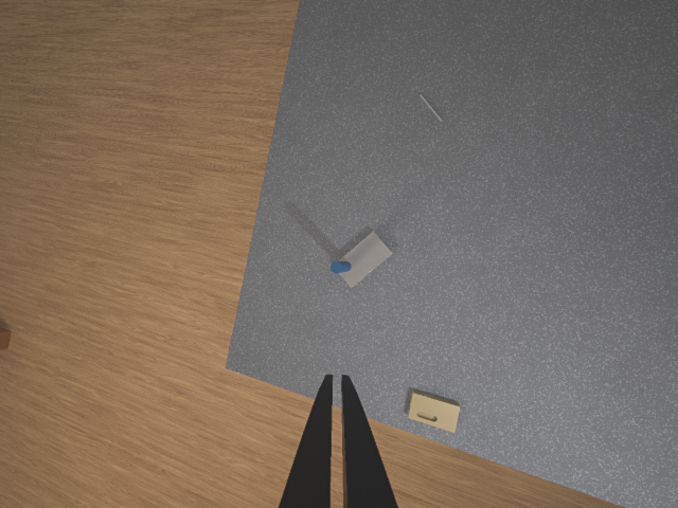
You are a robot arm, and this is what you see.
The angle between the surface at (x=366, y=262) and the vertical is 90°.
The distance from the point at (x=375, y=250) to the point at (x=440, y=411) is 253 mm.
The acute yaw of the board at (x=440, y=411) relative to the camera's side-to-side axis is 11°.
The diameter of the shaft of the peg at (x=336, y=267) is 16 mm.
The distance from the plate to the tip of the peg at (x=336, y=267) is 70 mm.
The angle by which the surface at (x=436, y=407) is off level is 0°.
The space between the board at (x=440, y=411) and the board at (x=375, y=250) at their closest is 180 mm.
